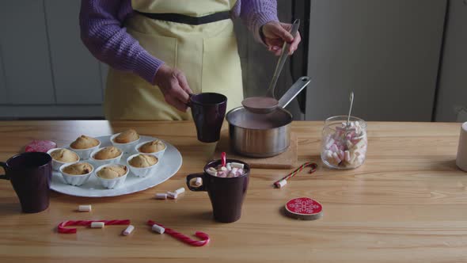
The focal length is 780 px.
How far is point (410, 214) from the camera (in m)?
1.778
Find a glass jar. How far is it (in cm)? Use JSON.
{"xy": [343, 142], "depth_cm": 200.4}
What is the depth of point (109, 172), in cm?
185.9
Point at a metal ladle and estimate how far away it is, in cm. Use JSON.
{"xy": [270, 94], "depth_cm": 214.5}
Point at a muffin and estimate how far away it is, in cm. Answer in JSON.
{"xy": [76, 173], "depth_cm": 186.6}
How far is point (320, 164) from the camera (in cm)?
203.0
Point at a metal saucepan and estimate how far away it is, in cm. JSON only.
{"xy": [263, 127], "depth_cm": 211.1}
